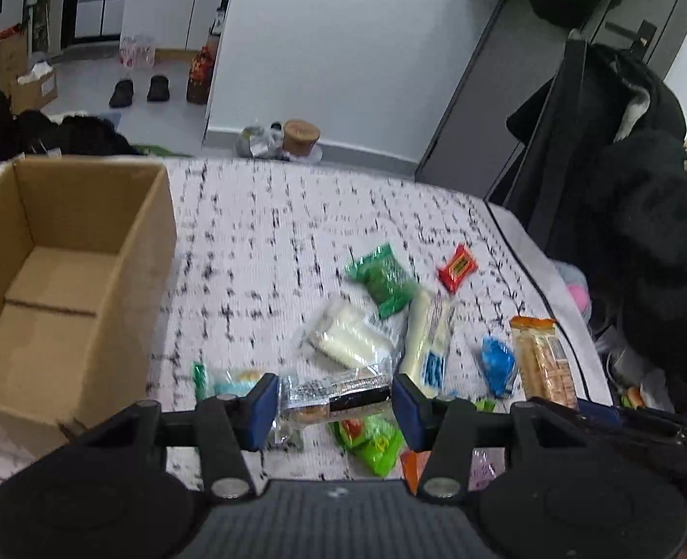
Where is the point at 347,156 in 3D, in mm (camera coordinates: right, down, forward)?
(16, -510, 1443)

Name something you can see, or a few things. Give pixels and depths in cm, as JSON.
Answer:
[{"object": "cork-lidded jar", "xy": [300, 136], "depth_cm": 119.9}, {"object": "green packet", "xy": [383, 280], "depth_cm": 32.3}, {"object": "white packet", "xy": [346, 338], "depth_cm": 27.0}, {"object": "red packet", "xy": [459, 268], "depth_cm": 37.9}, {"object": "black label", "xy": [338, 402], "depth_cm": 13.9}]

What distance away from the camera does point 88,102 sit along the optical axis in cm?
130.4

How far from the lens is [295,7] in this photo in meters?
0.96

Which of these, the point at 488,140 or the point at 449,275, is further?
the point at 488,140

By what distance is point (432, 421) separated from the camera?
3.79 inches

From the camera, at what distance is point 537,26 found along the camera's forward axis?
2.804 ft

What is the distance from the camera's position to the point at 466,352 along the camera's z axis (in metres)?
0.31

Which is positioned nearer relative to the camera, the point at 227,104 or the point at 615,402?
the point at 615,402

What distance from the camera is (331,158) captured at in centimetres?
143.6

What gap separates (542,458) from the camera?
0.201 feet

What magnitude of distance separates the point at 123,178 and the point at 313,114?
119.5 cm

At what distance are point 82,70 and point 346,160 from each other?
1.88m

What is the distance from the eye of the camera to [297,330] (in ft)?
0.95

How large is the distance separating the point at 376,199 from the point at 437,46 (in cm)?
110.3

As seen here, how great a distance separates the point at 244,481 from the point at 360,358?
20.6 centimetres

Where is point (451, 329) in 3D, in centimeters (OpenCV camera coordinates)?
(9.8, 4.4, 31.7)

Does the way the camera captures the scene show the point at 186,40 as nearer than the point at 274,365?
No
